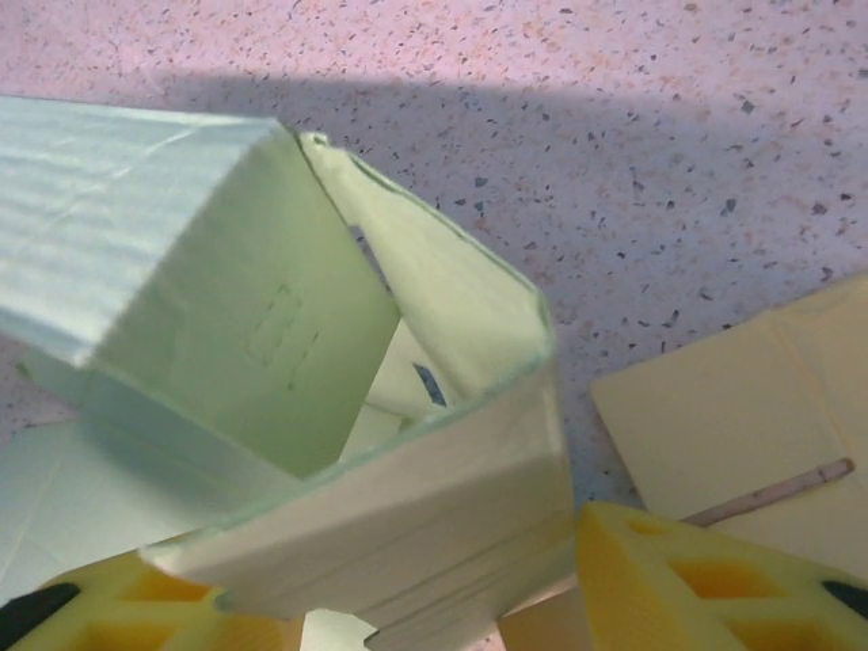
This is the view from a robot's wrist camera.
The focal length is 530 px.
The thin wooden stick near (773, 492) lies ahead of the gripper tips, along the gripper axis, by 21 millimetres.
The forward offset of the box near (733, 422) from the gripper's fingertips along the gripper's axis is 33 millimetres.
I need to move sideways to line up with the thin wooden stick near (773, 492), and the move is 73 millimetres right.
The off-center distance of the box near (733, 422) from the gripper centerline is 68 millimetres right.
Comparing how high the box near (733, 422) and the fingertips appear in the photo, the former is higher.
